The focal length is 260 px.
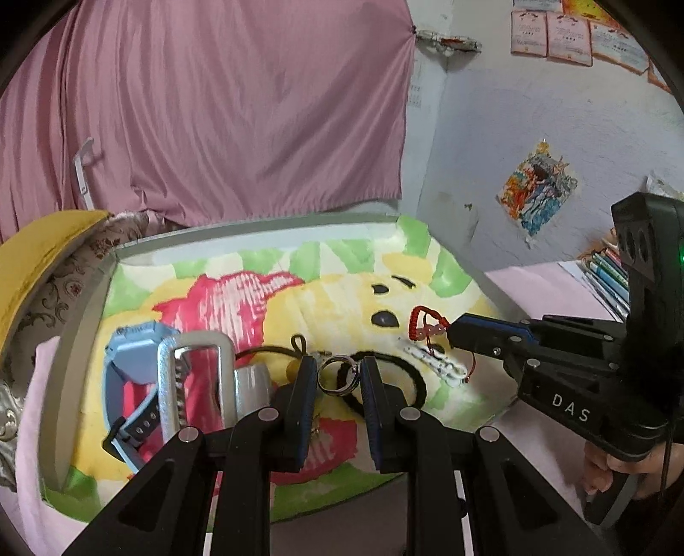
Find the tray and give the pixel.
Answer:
(81, 342)

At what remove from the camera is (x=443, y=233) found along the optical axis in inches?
50.38

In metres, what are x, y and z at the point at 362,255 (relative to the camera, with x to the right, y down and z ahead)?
(0.026, -0.045, 0.278)

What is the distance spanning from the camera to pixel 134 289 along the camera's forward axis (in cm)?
19.4

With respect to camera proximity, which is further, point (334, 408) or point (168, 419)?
point (334, 408)

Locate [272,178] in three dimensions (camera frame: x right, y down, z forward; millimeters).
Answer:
(-294, -537, 1067)

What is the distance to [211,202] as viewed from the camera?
1.038 meters

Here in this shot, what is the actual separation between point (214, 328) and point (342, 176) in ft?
3.733

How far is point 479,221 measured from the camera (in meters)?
1.045

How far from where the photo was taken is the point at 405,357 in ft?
0.575

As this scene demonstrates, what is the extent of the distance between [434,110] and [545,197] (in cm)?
75.6

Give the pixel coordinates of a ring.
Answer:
(338,377)

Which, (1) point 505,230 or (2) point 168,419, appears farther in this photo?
(1) point 505,230

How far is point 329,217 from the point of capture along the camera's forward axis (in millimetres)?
289

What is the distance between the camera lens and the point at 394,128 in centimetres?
105.8

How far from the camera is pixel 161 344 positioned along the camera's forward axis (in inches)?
3.77

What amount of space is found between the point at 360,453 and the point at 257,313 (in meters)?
0.126

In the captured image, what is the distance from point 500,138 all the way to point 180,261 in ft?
3.933

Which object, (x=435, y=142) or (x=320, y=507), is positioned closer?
(x=320, y=507)
